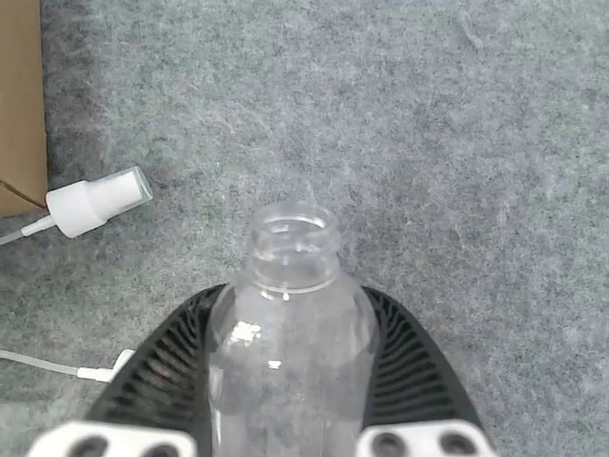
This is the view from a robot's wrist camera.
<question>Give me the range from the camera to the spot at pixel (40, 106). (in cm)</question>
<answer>It's 22.5 cm away.</answer>
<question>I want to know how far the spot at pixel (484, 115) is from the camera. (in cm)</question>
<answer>That's 24.9 cm.</answer>
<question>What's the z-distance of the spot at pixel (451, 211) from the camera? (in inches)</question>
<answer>Approximately 9.1 in.</answer>
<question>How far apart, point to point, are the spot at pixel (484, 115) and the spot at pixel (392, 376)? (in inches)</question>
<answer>Roughly 7.9 in in a straight line.</answer>
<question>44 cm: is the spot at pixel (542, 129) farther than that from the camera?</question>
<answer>no</answer>
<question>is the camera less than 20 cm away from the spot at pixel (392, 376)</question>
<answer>yes</answer>
